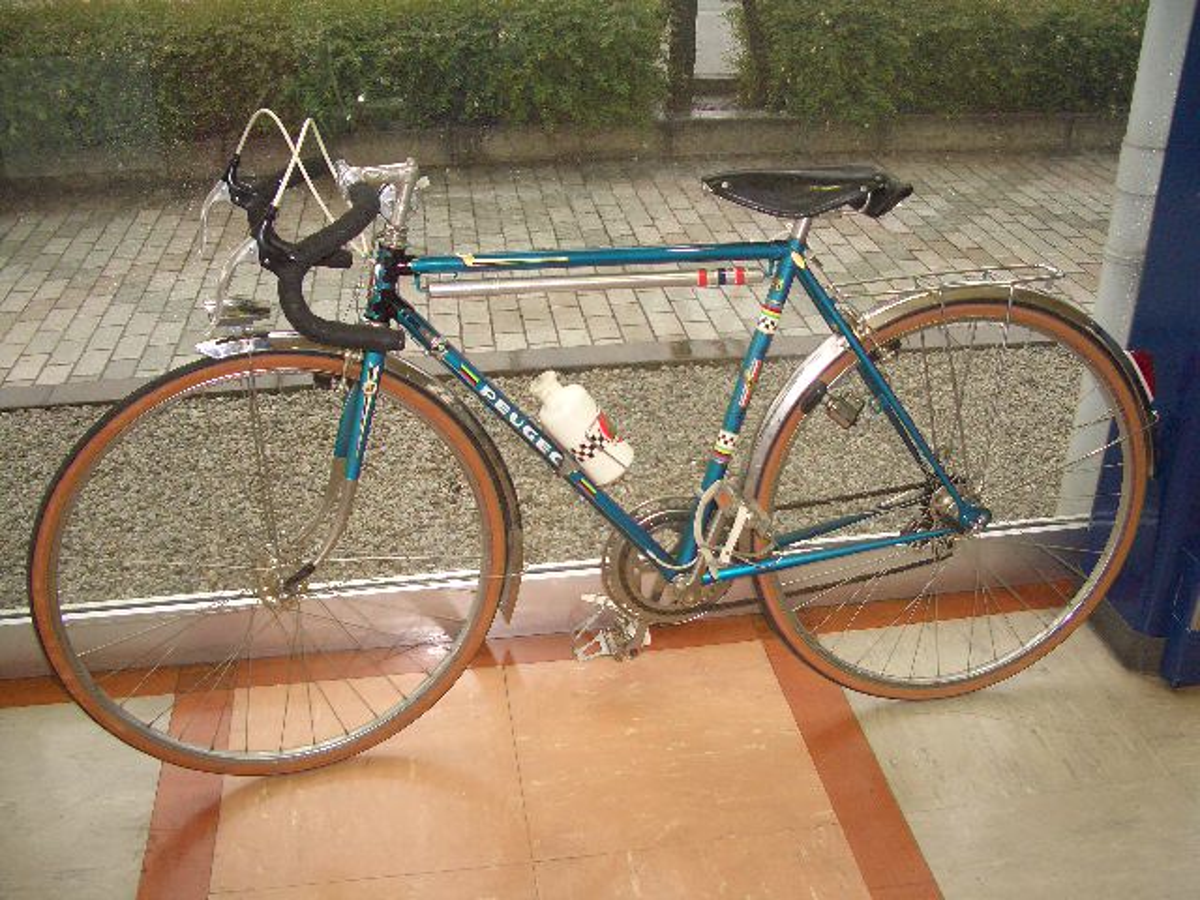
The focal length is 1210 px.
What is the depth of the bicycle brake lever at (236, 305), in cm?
141.7
